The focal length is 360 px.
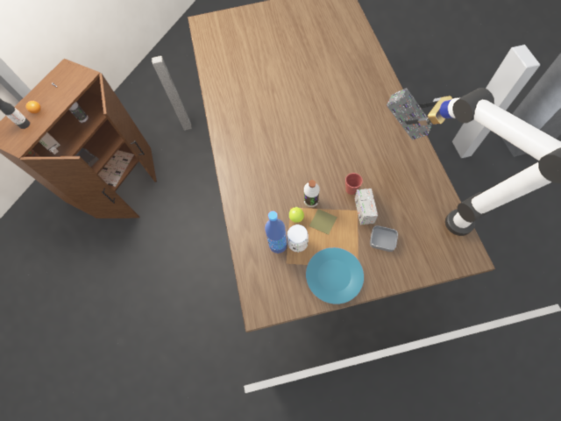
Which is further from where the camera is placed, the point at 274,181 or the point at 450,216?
the point at 274,181

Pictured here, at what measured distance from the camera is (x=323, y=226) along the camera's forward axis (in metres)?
1.53

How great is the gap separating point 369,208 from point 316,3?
4.671ft

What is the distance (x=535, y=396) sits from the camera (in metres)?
1.96

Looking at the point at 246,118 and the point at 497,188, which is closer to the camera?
the point at 497,188

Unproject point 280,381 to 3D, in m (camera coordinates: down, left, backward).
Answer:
(0.525, 0.001, -1.097)

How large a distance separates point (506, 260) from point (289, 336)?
146.7 centimetres

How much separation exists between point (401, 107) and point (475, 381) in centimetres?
162.1

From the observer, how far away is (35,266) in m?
2.45

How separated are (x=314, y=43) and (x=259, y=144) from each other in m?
0.74

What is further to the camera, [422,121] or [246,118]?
[246,118]

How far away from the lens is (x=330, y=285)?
1416 millimetres

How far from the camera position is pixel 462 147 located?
101.46 inches

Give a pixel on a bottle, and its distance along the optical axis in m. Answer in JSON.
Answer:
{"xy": [311, 194], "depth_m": 1.470}

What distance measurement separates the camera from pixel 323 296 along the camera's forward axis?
1390 millimetres

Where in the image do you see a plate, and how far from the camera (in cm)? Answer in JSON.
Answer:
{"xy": [335, 275], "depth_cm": 143.2}

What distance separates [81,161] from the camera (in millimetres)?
1893

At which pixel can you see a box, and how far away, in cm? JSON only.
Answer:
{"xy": [365, 206], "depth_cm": 147.2}

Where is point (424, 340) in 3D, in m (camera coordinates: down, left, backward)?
(0.410, -0.454, -1.123)

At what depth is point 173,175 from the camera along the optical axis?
2.70m
